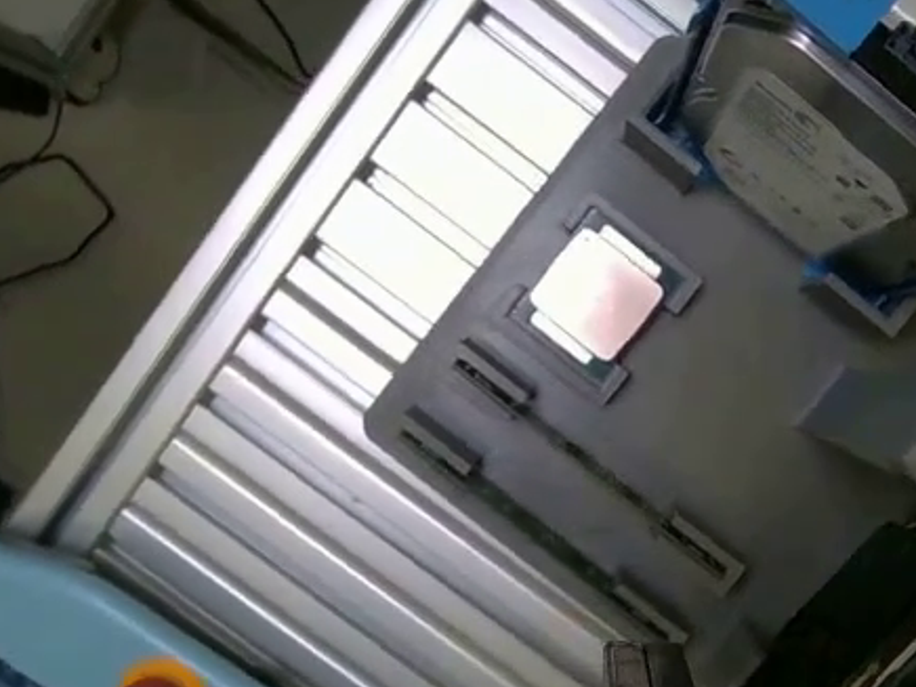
To look directly at the square silver processor chip at 597,293, should a person sharing the camera's viewpoint turn right or left?
A: left
B: right
B
If the camera had to face the square silver processor chip at 597,293 squarely, which way would it rotate, left or right?
A: left
B: right
B
